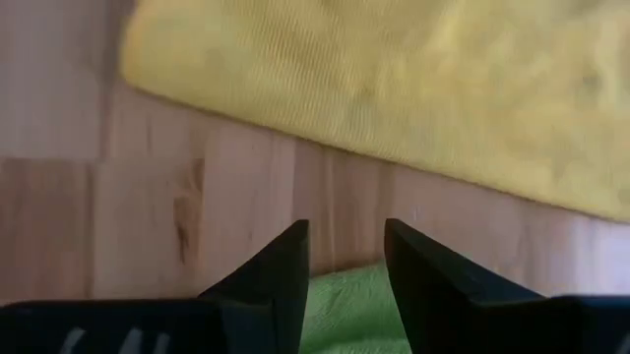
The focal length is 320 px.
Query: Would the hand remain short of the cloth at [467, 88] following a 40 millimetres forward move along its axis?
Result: yes
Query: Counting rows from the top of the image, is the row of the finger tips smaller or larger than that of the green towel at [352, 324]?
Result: smaller
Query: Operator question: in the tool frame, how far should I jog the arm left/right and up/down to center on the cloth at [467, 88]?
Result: right: 7.4 centimetres, then up: 4.0 centimetres
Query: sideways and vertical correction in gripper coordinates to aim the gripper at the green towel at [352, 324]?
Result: right: 0.6 centimetres, then down: 7.1 centimetres
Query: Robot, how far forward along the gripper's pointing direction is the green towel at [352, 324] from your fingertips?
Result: 3.0 centimetres
